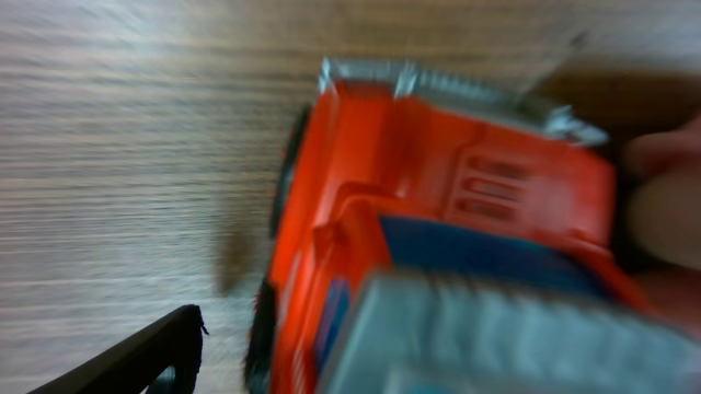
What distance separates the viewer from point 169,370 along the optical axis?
8.1 centimetres

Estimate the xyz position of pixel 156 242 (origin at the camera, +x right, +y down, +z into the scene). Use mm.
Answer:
(-55, 13, 99)

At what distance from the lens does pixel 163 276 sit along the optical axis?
0.338 feet

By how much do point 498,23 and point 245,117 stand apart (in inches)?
2.59

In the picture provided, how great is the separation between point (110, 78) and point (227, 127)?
2.9 centimetres

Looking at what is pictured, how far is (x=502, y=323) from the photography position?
0.036 metres

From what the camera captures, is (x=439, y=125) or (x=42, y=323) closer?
(x=439, y=125)

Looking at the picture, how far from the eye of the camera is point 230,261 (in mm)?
102

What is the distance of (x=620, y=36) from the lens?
0.087 meters

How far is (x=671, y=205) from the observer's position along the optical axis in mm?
78

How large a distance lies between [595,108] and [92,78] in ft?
0.414

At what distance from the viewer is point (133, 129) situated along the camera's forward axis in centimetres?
8.8

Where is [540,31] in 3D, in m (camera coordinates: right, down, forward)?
(0.046, -0.041, 0.086)

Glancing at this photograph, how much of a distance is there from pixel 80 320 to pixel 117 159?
5.4cm

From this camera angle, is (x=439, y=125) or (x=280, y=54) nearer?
(x=439, y=125)

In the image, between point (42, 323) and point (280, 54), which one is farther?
point (42, 323)

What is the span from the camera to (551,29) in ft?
0.282
